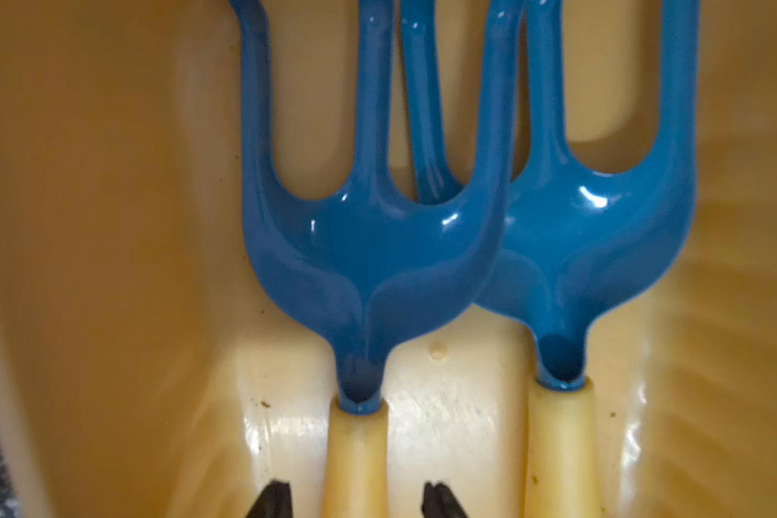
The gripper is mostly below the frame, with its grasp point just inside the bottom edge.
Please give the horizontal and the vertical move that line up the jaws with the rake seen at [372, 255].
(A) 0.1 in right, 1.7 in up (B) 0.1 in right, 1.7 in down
(A) 0.1 in right, 1.7 in up
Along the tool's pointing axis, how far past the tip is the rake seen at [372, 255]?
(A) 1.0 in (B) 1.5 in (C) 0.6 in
(B) 1.5 in
